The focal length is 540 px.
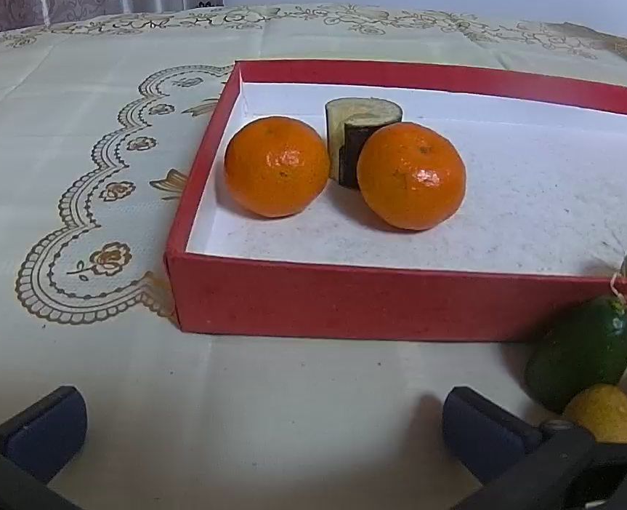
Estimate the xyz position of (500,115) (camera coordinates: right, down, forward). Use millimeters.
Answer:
(118, -87, 319)

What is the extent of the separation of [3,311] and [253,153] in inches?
4.63

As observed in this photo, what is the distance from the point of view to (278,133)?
0.219 m

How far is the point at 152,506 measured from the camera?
0.129 m

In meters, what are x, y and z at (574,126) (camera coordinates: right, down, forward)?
(0.172, -0.084, 0.320)

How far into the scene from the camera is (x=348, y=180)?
0.817 feet

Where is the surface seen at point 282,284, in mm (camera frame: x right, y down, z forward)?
(-9, 9, 163)

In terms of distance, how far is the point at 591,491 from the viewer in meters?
0.085

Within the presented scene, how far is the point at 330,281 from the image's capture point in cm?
16.2

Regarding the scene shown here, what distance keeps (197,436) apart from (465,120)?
0.252 meters

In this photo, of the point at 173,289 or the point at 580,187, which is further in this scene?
the point at 580,187

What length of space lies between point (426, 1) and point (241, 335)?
1111 millimetres

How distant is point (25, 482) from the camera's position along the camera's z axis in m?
0.070

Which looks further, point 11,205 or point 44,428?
point 11,205

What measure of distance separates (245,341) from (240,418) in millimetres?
31

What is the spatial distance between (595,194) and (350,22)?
13.55 inches

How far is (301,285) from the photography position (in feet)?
0.534

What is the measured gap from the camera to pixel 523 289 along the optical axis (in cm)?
15.9

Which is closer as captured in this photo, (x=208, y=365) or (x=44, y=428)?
(x=44, y=428)

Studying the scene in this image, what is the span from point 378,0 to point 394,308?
3.679 feet

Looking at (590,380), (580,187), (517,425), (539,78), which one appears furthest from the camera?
(539,78)

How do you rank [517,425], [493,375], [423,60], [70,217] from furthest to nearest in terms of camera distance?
[423,60] > [70,217] > [493,375] > [517,425]

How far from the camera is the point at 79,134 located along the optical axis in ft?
1.005
